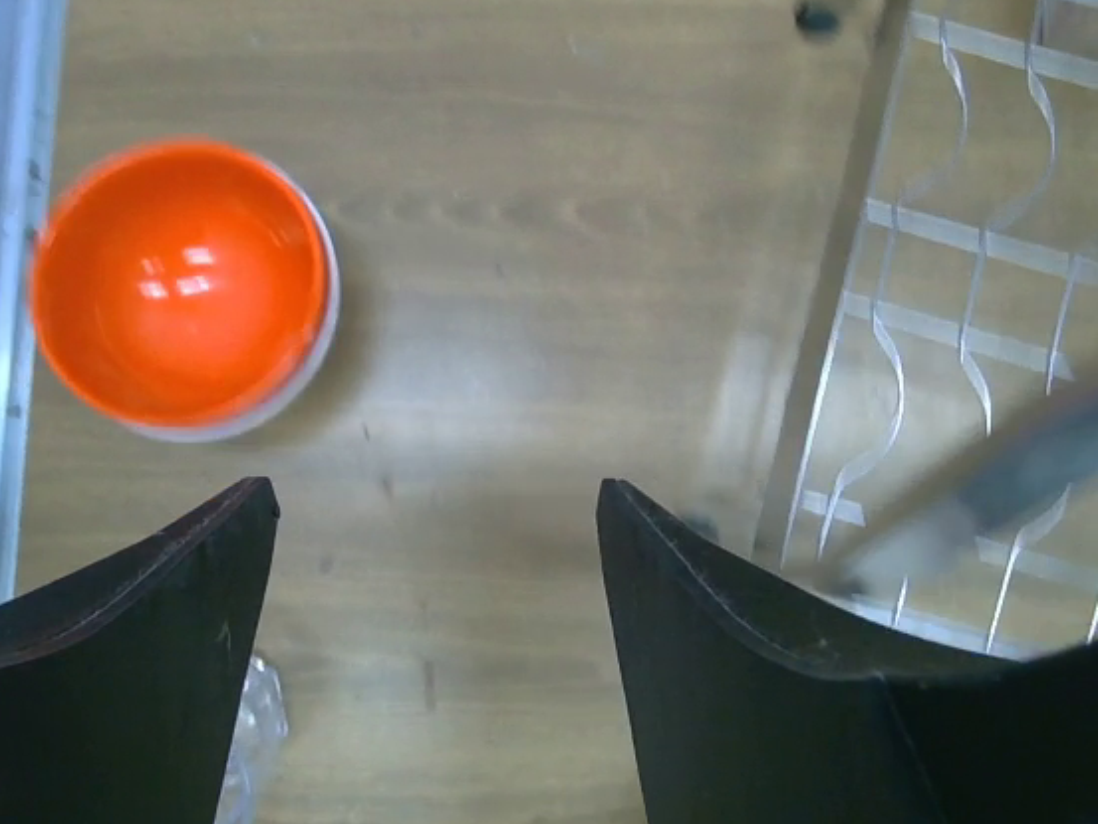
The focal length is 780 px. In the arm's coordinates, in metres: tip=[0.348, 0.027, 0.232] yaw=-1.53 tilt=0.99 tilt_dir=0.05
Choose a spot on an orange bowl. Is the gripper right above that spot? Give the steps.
Orange bowl: at (181, 276)
Spot straight below the gripper: (457, 489)
Gap right in the picture ≈ -0.113 m
Gap up in the picture ≈ 0.087 m
Picture right, in the arm's axes = (cos(yaw), sin(yaw)) = (cos(-1.53), sin(-1.53)) = (0.041, -0.999)
Picture up, in the arm's axes = (-sin(yaw), cos(yaw)) = (0.999, 0.041)
Move = gap right * picture right + gap up * picture up = -0.113 * (0.041, -0.999) + 0.087 * (0.999, 0.041) = (0.082, 0.116) m
Goal = tip + move = (0.348, 0.027) + (0.082, 0.116) = (0.430, 0.143) m
Distance to move = sqrt(0.082^2 + 0.116^2) = 0.142 m
Lined up (within 0.02 m)? 0.142 >= 0.02, so no
